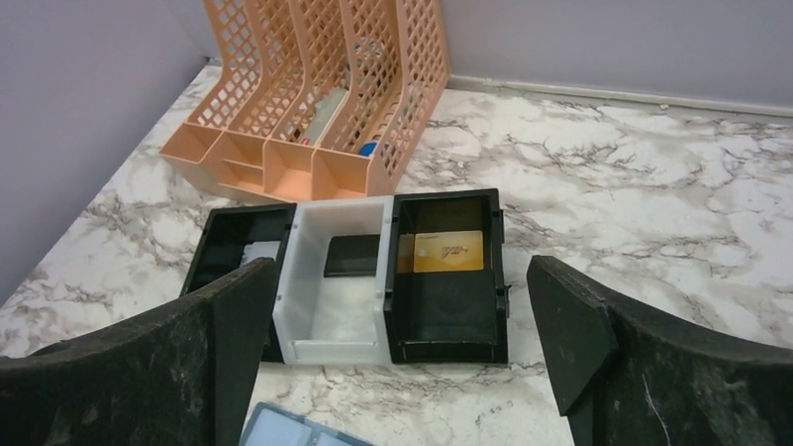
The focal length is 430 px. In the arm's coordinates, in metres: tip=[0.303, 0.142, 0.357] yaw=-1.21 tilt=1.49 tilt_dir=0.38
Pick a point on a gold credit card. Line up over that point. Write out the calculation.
Gold credit card: at (449, 250)
Spot straight below the gripper: (479, 424)
Gap right in the picture ≈ -0.019 m
Gap up in the picture ≈ 0.195 m
Picture right, in the arm's axes = (cos(yaw), sin(yaw)) = (cos(-1.21), sin(-1.21)) = (0.353, -0.936)
Picture up, in the arm's axes = (-sin(yaw), cos(yaw)) = (0.936, 0.353)
Move = gap right * picture right + gap up * picture up = -0.019 * (0.353, -0.936) + 0.195 * (0.936, 0.353) = (0.176, 0.087) m
New position = tip + move = (0.303, 0.142) + (0.176, 0.087) = (0.479, 0.229) m
Distance to move = sqrt(0.176^2 + 0.087^2) = 0.196 m
Already lined up (within 0.02 m)? 0.196 >= 0.02, so no
